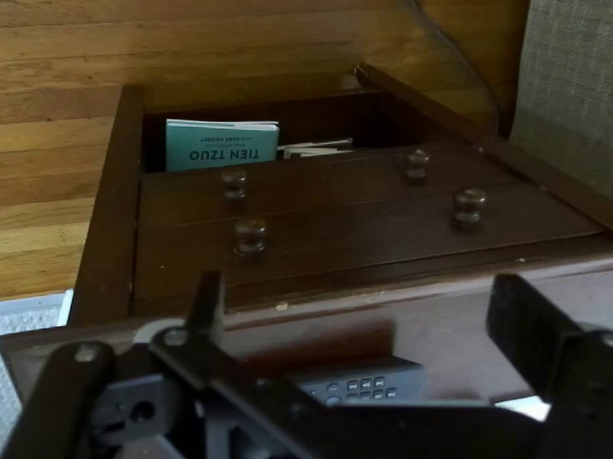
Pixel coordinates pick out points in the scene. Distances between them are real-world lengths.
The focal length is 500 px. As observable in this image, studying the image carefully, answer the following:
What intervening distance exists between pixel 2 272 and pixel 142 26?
57.4 centimetres

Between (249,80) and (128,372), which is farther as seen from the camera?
(249,80)

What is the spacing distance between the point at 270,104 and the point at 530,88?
49.1cm

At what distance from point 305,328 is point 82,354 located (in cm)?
25.1

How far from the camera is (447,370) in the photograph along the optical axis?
41.1cm

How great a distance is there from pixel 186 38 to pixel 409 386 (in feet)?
2.340

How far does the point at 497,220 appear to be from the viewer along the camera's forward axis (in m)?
0.439

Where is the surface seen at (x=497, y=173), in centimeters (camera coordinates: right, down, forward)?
(19.2, -5.7, 52.3)

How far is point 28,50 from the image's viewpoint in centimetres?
78.9

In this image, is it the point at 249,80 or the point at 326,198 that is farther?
the point at 249,80

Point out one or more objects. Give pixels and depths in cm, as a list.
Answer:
- top drawer (358,235): 41.5 cm
- teal book (222,146): 71.1 cm

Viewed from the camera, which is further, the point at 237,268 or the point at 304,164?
the point at 304,164

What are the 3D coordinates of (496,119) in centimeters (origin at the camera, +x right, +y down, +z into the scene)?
(39.3, -23.0, 108.1)

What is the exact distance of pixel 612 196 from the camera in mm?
820

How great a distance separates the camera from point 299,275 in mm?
366

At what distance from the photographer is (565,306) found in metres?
0.405

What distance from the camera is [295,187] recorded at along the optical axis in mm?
497

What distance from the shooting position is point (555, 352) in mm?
132
